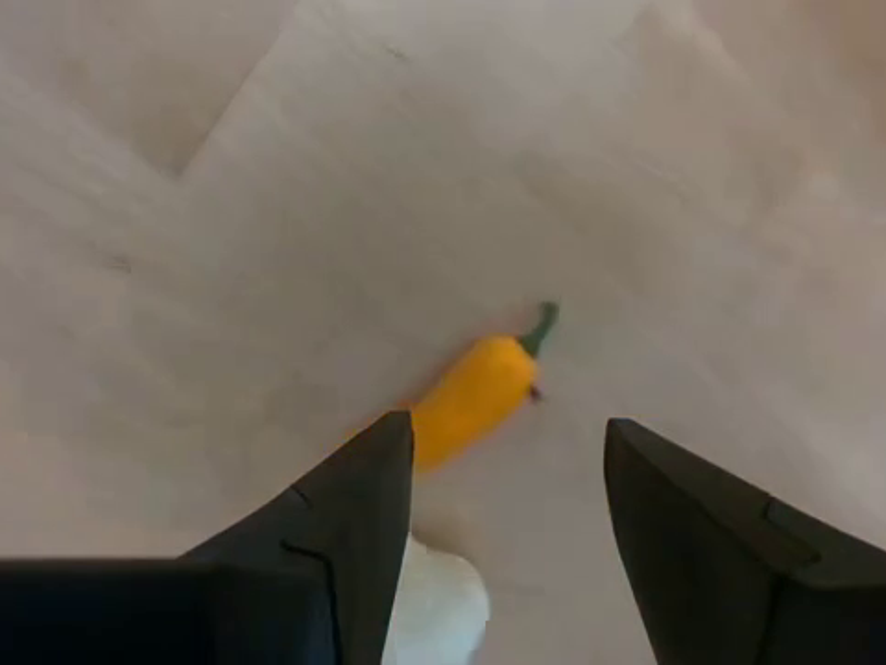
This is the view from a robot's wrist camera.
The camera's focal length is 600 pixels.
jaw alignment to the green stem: 7 mm right / 5 mm up.
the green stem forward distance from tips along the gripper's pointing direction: 35 mm.
